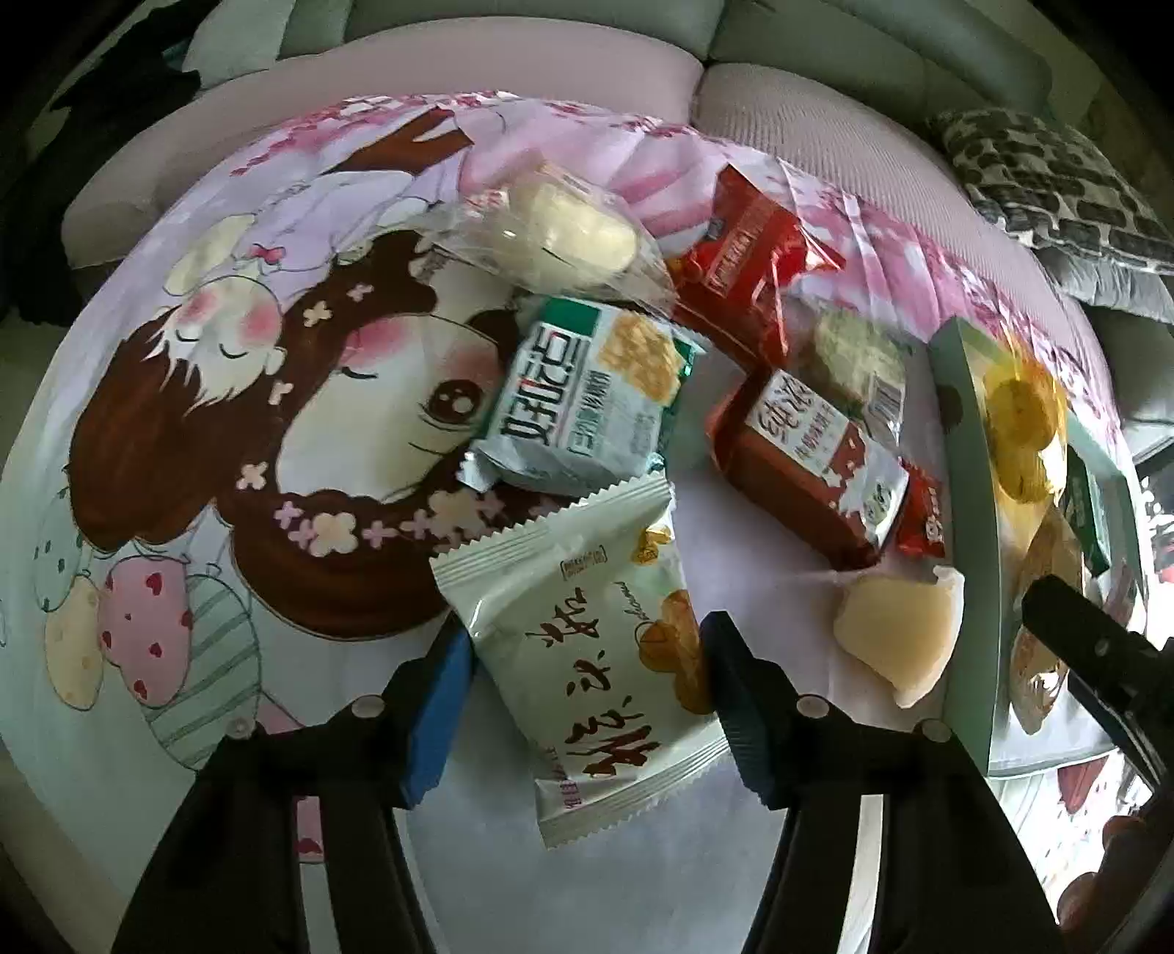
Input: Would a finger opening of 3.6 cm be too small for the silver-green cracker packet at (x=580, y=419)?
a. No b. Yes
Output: b
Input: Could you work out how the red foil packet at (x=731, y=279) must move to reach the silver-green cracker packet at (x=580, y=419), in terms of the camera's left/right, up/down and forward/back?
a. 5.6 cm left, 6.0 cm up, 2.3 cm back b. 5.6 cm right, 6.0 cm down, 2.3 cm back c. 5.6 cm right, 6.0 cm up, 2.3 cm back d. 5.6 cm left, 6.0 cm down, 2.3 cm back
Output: d
